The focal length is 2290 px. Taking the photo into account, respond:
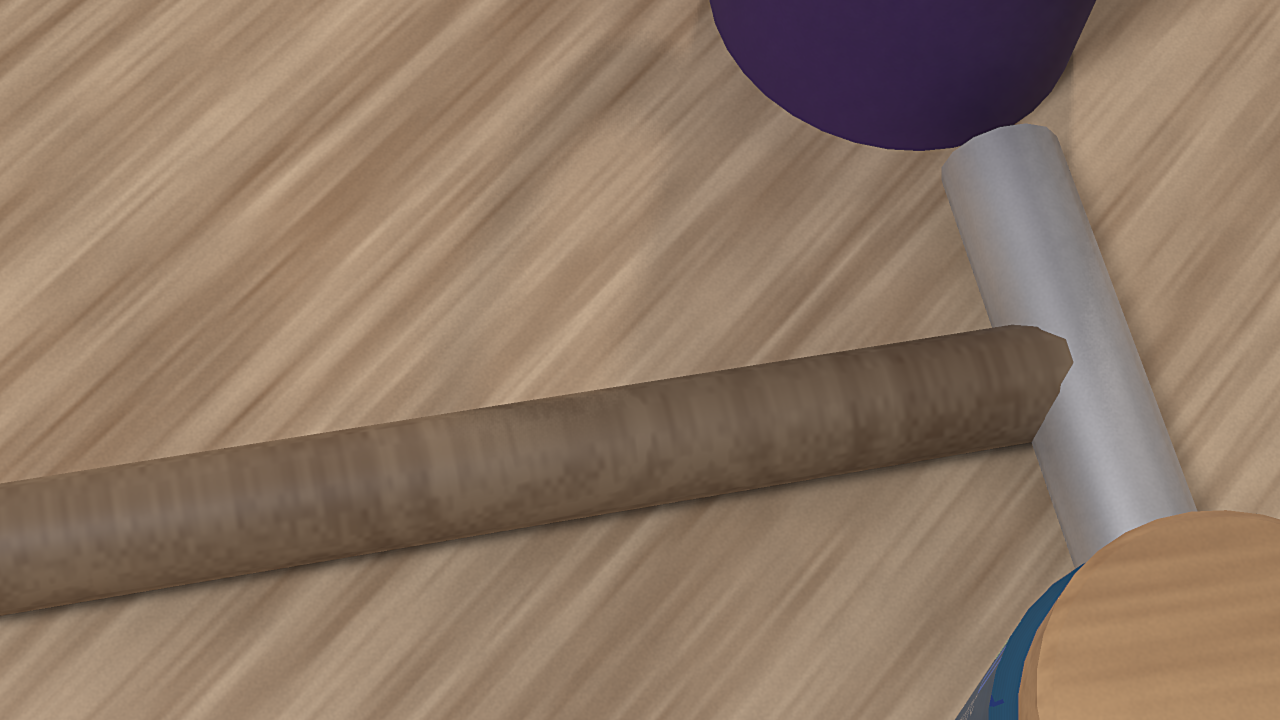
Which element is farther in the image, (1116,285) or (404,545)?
(1116,285)

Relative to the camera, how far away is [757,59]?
51.8cm

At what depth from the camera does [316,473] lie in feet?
1.440

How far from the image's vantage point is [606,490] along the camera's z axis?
0.451 metres

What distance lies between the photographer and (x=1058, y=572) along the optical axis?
474 mm

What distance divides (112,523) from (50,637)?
0.102ft

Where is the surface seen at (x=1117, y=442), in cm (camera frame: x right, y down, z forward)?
(9.6, 1.7, 46.0)

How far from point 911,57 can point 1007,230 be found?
4.3 centimetres

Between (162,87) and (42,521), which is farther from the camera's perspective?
(162,87)

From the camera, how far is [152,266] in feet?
1.594

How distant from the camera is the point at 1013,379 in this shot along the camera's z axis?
0.466 metres

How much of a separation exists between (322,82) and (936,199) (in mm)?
141

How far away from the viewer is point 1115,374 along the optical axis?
1.534ft

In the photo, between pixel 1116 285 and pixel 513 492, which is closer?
pixel 513 492

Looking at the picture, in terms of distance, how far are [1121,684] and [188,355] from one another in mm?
223

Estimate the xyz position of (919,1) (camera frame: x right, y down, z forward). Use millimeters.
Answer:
(58, -74, 474)

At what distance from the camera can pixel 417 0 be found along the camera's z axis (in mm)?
527

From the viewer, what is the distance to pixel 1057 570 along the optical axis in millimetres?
474

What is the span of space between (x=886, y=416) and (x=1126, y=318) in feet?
0.250

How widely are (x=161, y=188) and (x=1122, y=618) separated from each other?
0.246 meters

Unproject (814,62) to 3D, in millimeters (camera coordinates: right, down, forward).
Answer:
(38, -65, 503)
